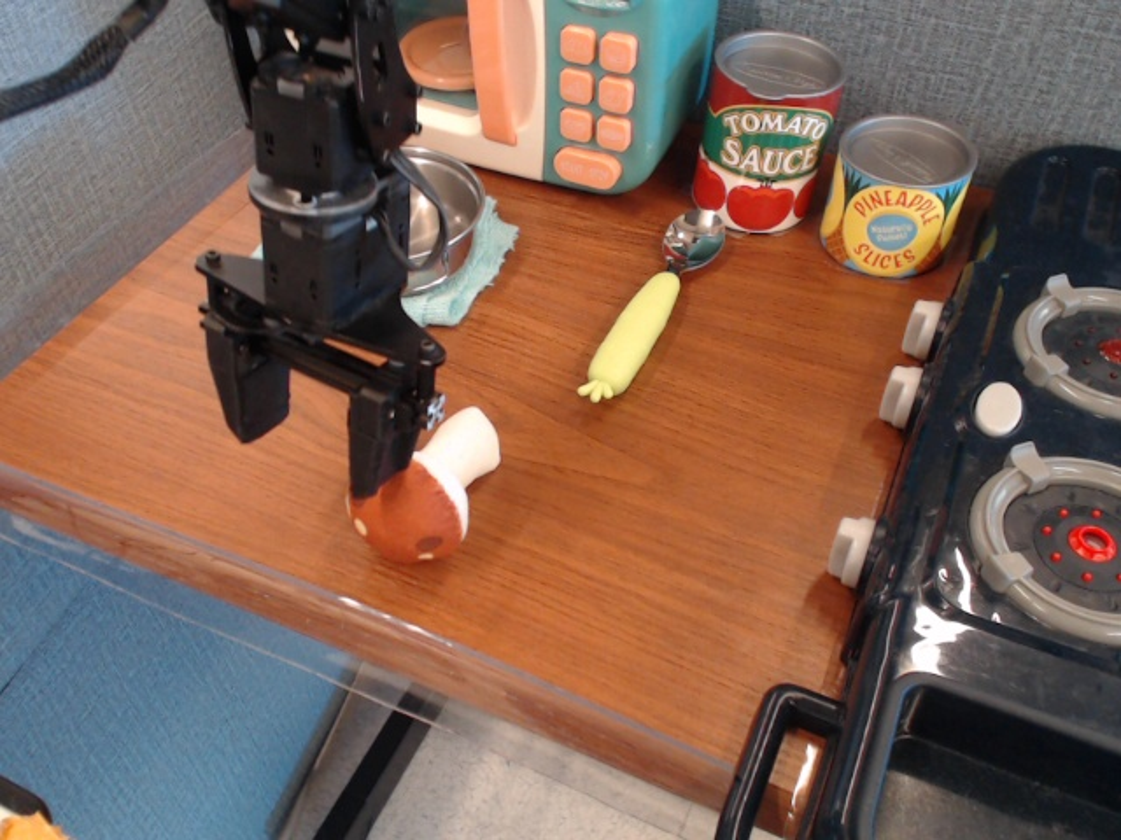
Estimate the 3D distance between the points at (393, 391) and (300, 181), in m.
0.073
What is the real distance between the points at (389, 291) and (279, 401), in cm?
7.2
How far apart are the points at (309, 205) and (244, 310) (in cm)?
7.3
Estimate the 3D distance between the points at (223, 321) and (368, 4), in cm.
13.1
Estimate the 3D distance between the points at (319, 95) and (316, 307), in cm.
7.0
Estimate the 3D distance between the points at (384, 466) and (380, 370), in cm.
3.6
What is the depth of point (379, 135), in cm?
32.5
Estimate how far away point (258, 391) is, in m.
0.399
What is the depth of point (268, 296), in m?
0.357
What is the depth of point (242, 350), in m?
0.379
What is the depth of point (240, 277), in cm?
37.2
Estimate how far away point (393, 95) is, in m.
0.327
